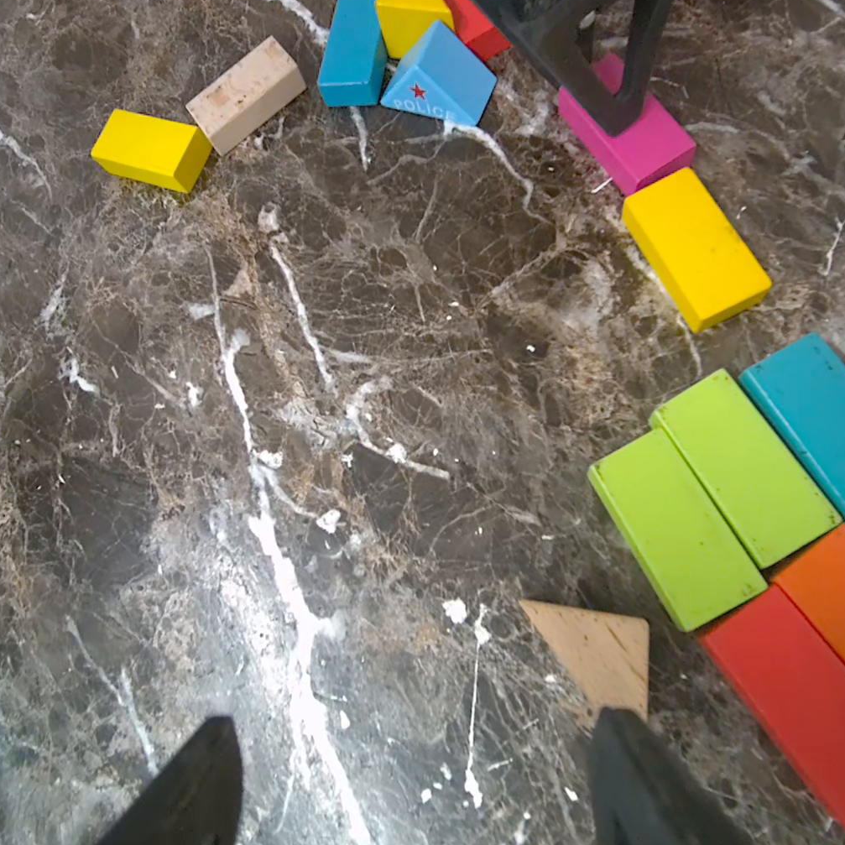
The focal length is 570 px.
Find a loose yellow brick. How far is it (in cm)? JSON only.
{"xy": [148, 149], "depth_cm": 30.2}
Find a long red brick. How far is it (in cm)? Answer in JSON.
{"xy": [814, 701], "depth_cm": 17.3}
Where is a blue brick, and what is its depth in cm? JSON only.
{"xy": [352, 45], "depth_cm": 29.1}
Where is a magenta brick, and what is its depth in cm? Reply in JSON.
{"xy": [649, 149], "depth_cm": 23.7}
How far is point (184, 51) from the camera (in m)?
0.339
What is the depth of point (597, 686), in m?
0.175
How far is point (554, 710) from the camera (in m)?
0.202
